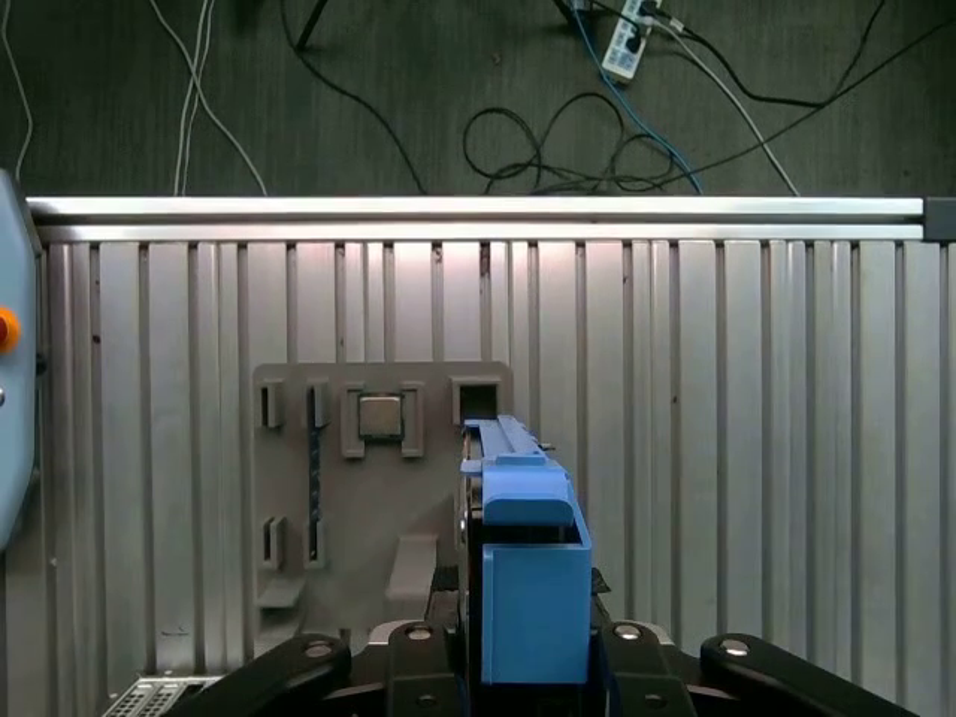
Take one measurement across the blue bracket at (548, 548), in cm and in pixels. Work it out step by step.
Actual span ≈ 2.0 cm
Endpoints: (483, 555), (590, 545)
Span in pixels = √((590 - 483)² + (555 - 545)²) = 107 px
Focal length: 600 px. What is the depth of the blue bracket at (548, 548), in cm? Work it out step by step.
Depth = focal length × actual span / span in pixels = 600 × 2.0 / 107 = 11.2 cm
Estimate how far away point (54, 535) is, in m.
0.48
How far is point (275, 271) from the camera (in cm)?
48.7
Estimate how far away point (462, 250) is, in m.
0.49
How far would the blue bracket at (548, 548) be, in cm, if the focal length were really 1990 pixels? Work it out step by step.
Depth = focal length × actual span / span in pixels = 1990 × 2.0 / 107 = 37.2 cm
